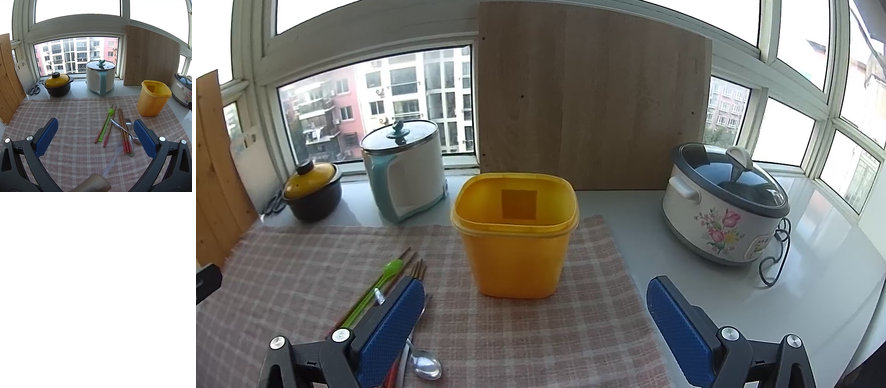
[INFO] depth to the green plastic spoon at (106,124): 35.6 cm
[INFO] depth to the pink checked cloth at (72,118): 38.0 cm
[INFO] closest between the yellow-lidded black pot at (57,85) and the empty yellow container at (153,98): the empty yellow container
[INFO] the metal spoon at (126,131) camera range: 31.9 cm
[INFO] measured depth of the point at (145,68): 54.4 cm
[INFO] the point at (72,99) distance from lens: 47.7 cm
[INFO] depth reading for the point at (81,18): 38.6 cm
